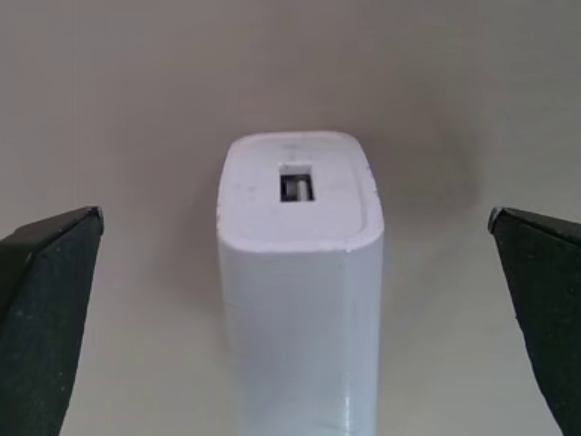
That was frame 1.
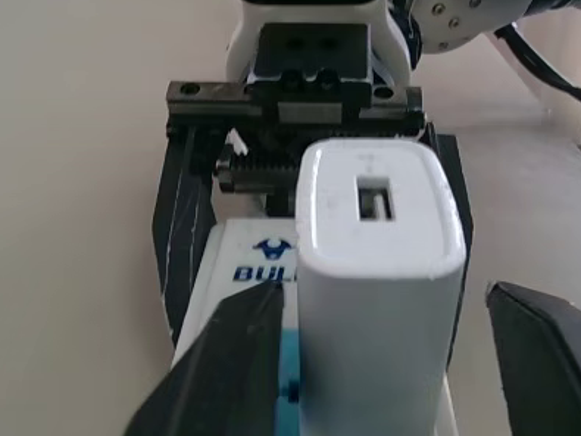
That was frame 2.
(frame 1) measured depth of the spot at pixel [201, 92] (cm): 11
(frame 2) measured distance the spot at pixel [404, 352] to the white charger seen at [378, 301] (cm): 1
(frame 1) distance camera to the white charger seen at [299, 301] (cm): 9
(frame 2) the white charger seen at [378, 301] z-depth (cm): 8
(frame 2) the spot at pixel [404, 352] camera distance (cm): 8
